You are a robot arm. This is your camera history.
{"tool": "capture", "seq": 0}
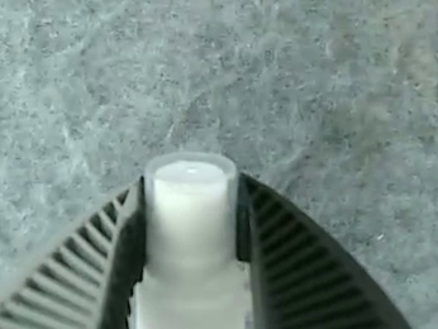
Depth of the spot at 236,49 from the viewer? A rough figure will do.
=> Approx. 21 cm.
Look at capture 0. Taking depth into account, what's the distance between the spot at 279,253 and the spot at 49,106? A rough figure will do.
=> Approx. 13 cm.
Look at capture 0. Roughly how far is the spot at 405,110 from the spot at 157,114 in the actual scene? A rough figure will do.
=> Approx. 9 cm.
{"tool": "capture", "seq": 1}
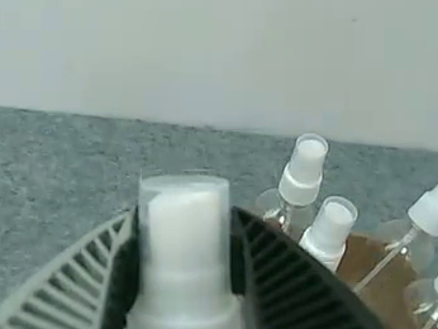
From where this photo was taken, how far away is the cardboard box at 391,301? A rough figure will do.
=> Approx. 44 cm.
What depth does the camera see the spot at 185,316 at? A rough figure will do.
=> Approx. 12 cm.
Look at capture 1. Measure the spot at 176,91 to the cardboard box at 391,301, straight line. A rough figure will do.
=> Approx. 29 cm.
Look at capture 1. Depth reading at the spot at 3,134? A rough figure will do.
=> Approx. 52 cm.
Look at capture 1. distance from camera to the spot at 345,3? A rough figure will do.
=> Approx. 55 cm.
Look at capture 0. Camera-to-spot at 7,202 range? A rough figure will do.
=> Approx. 20 cm.
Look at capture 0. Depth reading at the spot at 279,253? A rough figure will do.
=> Approx. 11 cm.
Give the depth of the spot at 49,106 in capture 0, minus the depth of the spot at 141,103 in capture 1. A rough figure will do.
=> -39 cm.
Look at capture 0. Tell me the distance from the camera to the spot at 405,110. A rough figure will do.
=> Approx. 21 cm.
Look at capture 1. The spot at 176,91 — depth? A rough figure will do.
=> Approx. 59 cm.
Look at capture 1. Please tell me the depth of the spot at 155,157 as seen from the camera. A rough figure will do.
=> Approx. 55 cm.
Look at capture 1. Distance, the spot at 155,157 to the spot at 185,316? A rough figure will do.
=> Approx. 43 cm.
